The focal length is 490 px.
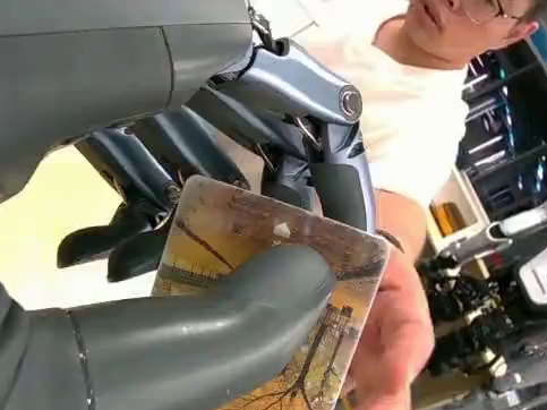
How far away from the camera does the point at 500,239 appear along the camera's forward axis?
6.749 ft

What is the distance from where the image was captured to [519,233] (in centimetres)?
201.0

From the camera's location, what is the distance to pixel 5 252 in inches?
14.86

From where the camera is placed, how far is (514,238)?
202.7 cm

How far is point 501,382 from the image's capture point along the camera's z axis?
1899 mm

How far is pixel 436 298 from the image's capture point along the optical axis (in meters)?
2.13

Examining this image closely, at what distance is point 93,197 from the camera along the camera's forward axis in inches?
19.48
